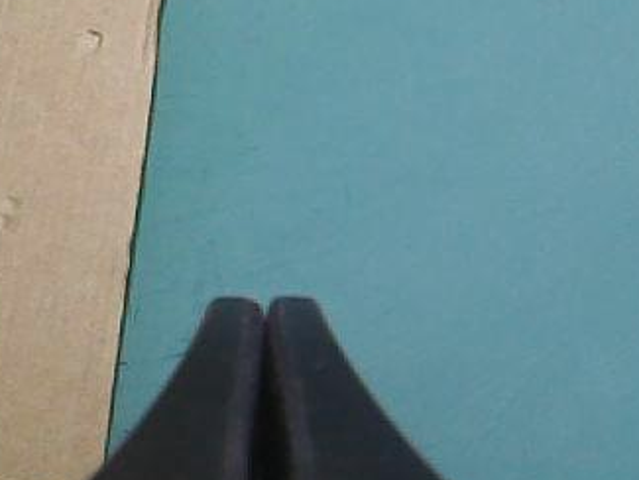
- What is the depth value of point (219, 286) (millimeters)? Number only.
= 311
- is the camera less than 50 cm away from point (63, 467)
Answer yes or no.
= Yes.
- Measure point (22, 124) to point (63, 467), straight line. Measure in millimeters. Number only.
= 113
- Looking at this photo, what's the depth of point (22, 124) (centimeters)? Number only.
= 32.6
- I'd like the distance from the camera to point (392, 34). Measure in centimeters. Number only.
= 33.5
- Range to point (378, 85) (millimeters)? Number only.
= 330
